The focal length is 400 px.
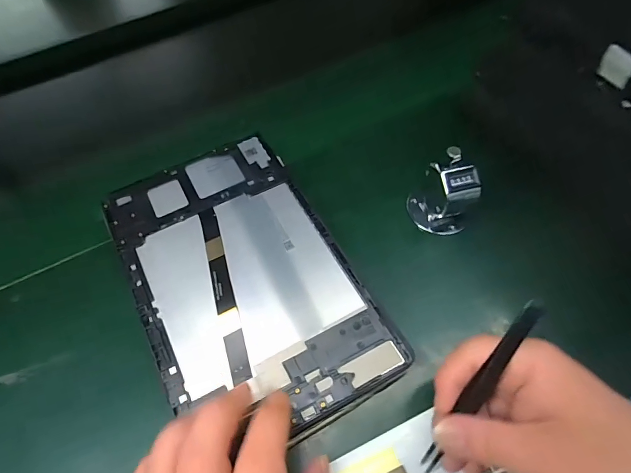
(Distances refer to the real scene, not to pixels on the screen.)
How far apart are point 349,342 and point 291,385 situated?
0.047 meters

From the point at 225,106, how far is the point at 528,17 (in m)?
0.847

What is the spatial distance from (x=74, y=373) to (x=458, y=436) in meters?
0.423

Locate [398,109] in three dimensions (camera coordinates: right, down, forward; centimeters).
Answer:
(10.1, -15.4, 49.8)

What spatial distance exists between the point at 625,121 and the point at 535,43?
0.278 feet

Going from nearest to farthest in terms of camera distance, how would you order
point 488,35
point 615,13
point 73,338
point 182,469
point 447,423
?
point 182,469
point 447,423
point 615,13
point 488,35
point 73,338

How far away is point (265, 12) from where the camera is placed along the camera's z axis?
2.978 feet

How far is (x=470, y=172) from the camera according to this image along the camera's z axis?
1.009 feet

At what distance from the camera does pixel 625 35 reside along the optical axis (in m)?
0.247

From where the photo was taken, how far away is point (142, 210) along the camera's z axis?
324 mm

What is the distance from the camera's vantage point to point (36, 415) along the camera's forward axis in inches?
15.36

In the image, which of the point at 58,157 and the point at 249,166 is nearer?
the point at 249,166

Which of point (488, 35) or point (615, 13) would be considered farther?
point (488, 35)

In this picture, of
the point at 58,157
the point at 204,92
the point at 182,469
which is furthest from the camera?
the point at 204,92

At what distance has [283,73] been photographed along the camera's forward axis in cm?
98.9

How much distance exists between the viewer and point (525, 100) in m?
0.323

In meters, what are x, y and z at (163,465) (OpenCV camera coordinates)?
(-0.070, 0.106, 0.173)

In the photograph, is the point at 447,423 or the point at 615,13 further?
the point at 615,13

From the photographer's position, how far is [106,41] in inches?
34.57

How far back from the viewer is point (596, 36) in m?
0.263

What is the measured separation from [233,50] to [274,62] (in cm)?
10.0

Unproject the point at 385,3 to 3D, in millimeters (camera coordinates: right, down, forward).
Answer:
(137, -460, 820)

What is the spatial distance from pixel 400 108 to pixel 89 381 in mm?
496
